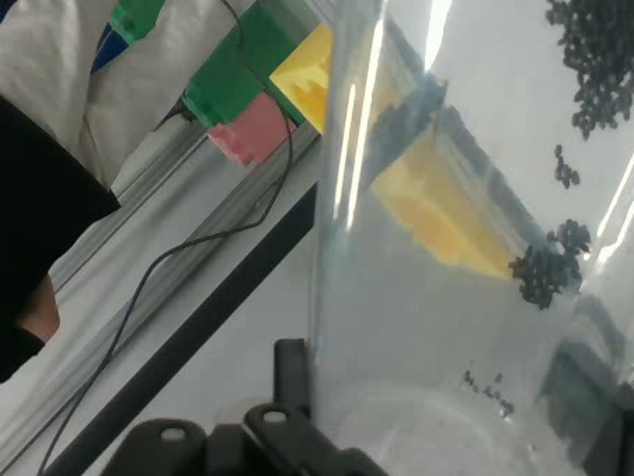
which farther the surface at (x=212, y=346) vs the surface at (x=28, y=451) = The surface at (x=28, y=451).
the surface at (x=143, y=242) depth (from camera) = 283 cm.
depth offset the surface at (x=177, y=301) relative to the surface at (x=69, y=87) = 34 cm.
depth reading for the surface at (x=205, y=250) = 224 cm.
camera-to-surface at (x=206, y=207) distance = 262 cm.
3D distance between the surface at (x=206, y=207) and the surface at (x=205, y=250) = 40 cm.
